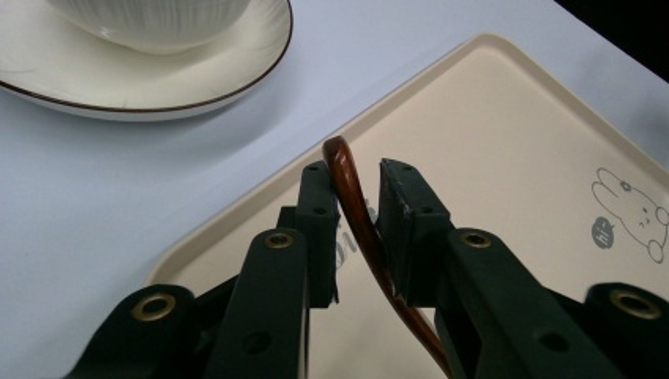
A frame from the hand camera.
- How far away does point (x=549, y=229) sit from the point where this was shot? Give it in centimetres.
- Looking through the camera, point (x=549, y=229) is about 23.8 cm away.
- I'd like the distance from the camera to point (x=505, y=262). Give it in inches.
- The range from the camera to point (x=505, y=262) is 2.5 in.
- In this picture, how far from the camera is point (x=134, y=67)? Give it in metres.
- The depth of point (x=134, y=67) is 0.188 m.
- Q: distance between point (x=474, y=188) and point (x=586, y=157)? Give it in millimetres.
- The real-world distance between point (x=474, y=188) and point (x=586, y=157) is approximately 142 mm.
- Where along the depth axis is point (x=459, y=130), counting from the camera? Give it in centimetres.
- In this image, the depth of point (x=459, y=130) is roughly 25.6 cm.
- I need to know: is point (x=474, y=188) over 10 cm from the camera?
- Yes.
